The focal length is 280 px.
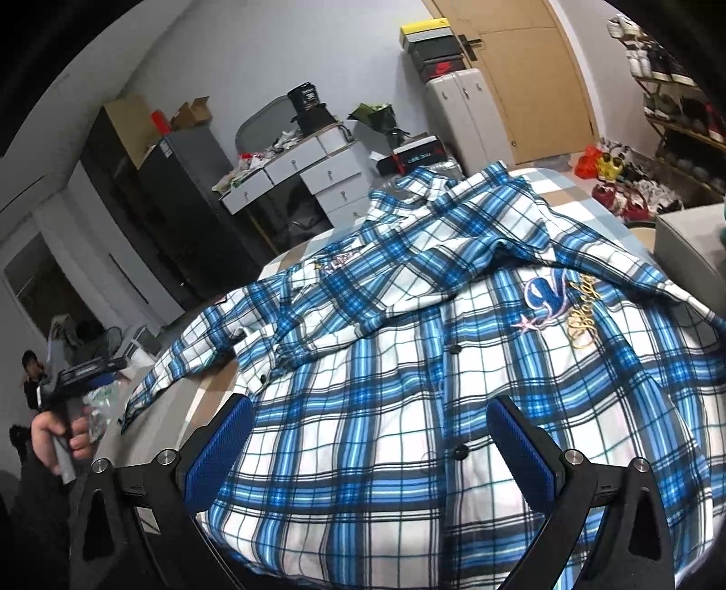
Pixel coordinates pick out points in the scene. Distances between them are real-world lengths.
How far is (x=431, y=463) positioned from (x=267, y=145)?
206.1 centimetres

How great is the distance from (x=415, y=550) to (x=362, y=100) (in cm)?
198.9

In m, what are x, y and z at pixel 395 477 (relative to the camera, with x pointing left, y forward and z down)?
(-0.017, 0.180, 0.119)

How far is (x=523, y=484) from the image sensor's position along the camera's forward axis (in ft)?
0.231

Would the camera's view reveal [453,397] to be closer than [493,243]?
Yes

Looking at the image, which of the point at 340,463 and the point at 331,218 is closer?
the point at 340,463

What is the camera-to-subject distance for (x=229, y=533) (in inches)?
7.21

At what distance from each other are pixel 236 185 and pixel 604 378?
185.4 cm

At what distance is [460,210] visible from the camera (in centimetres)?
34.8

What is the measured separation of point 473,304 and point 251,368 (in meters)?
0.289

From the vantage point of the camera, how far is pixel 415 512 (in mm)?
154

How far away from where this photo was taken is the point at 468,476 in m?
0.155

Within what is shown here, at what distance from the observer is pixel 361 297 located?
0.346m

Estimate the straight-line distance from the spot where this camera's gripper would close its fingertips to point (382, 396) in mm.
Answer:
123

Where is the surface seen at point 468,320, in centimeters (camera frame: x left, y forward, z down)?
(-9.4, 26.3, 0.6)

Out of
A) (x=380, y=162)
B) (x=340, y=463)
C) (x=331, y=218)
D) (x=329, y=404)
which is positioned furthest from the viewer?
(x=331, y=218)

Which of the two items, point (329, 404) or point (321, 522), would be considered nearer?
point (321, 522)

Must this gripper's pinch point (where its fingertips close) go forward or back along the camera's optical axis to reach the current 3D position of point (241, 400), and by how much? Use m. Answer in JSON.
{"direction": "back", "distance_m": 0.032}

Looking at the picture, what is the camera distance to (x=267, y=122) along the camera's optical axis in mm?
1484

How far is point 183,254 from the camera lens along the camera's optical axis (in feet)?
6.260

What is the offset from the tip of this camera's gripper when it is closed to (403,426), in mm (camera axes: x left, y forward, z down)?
(-24, 82, 54)

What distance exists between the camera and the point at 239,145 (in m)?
1.604

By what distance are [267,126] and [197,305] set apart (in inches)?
69.66

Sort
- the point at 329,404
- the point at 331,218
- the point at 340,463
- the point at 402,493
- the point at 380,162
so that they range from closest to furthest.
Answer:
the point at 402,493 → the point at 340,463 → the point at 329,404 → the point at 380,162 → the point at 331,218

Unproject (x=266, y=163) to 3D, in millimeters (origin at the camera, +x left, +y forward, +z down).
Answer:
(617, 1383, -877)

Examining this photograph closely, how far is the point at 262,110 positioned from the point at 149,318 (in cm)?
252.2

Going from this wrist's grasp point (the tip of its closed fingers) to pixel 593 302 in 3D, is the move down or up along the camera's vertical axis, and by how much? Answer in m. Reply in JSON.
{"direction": "up", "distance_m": 0.047}
